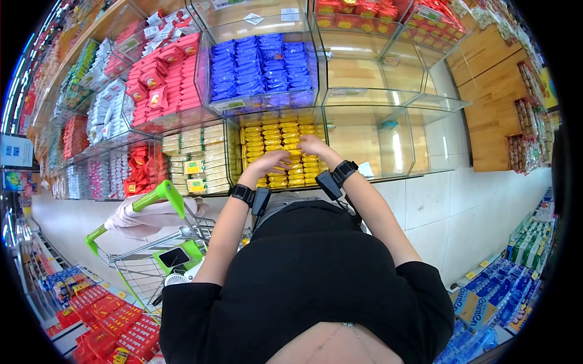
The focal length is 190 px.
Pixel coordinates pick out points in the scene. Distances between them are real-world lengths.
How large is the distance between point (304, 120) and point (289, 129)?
9.1 centimetres

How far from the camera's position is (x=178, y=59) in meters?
0.42

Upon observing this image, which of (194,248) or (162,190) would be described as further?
(194,248)

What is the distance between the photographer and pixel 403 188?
121.6cm

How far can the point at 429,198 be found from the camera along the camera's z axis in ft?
3.80

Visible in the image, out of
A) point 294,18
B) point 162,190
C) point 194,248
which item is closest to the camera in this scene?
point 162,190

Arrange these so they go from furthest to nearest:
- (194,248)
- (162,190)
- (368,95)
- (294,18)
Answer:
(368,95)
(194,248)
(294,18)
(162,190)

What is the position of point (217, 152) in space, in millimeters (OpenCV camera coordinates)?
(-211, -68, 578)

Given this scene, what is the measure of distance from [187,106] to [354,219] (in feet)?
1.67

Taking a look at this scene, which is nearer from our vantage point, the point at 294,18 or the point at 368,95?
the point at 294,18

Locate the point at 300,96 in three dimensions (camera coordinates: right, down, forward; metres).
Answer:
(0.053, -0.222, 0.504)

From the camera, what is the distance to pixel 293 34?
478mm

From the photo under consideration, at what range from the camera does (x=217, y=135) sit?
1.914 feet

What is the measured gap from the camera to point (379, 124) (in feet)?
2.35

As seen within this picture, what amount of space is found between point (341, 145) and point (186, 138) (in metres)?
0.60

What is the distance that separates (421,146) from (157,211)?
1102 mm

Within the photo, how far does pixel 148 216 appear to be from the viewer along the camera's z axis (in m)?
0.42

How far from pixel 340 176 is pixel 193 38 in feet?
1.75

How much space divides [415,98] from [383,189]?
3.530 feet

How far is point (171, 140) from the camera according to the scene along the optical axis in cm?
58.6

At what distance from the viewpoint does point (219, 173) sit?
0.57m

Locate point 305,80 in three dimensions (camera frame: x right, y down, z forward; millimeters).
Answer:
(69, -275, 501)

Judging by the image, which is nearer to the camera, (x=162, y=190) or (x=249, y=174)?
(x=162, y=190)
